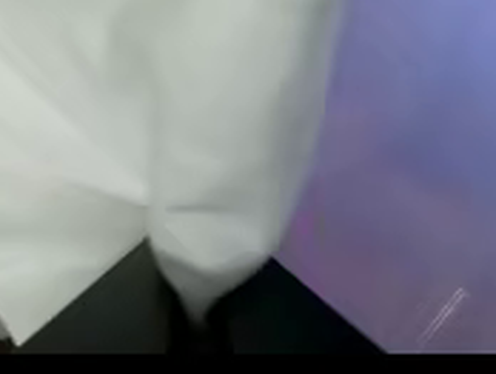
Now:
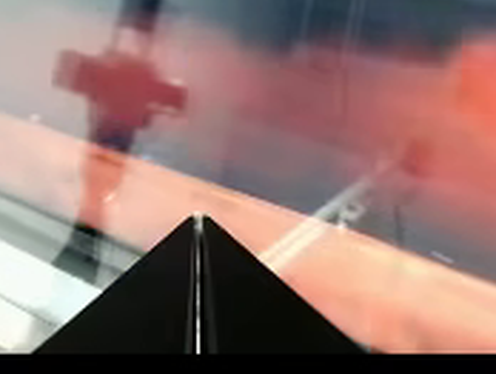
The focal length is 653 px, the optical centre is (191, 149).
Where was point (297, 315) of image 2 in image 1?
on the gripper
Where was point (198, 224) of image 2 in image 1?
on the gripper
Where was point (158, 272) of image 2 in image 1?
on the gripper
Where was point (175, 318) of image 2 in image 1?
on the gripper
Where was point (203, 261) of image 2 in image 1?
on the gripper
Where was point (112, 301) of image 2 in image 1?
on the gripper
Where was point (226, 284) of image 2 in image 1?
on the gripper
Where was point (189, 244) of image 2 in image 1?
on the gripper
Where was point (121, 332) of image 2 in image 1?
on the gripper
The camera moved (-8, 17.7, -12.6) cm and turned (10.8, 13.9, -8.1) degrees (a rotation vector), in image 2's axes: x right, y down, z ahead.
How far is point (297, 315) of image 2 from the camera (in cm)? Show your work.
Same point in image 1: it moves with the camera, so can't triangulate
Estimated depth ≈ 11.2 cm
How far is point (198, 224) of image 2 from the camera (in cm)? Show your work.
Same point in image 1: it moves with the camera, so can't triangulate
Estimated depth ≈ 16.1 cm
